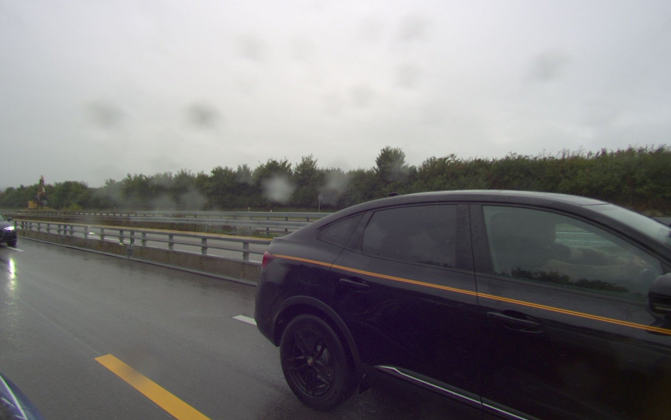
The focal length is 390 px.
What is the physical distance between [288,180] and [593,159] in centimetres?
3555

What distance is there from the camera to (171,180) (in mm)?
74999

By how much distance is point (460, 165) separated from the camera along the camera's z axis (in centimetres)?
4051

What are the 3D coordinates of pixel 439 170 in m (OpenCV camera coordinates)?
(10.83, -4.07, 40.92)

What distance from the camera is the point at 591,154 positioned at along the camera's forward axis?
3893 centimetres

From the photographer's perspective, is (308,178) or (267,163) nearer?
(308,178)

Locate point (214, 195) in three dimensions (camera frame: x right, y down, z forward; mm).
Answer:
(-19965, -2372, 62738)

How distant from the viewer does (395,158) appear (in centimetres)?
4469

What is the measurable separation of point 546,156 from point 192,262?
41000mm

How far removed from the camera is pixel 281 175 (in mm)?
55359

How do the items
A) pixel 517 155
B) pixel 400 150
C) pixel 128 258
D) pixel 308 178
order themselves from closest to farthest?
pixel 128 258
pixel 517 155
pixel 400 150
pixel 308 178

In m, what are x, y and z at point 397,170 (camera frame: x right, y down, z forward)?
(6.98, -4.40, 43.90)

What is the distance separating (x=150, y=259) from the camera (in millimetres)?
9835

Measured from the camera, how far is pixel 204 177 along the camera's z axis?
67.9m

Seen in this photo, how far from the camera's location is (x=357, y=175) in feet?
159

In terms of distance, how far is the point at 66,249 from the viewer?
44.9ft

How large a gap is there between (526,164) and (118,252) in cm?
3462

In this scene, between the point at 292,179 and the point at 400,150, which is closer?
the point at 400,150

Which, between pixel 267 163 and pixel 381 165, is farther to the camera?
pixel 267 163

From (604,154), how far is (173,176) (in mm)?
64983

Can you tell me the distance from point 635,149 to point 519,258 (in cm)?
4242

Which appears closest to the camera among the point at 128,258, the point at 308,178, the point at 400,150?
the point at 128,258

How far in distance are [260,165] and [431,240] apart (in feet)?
184
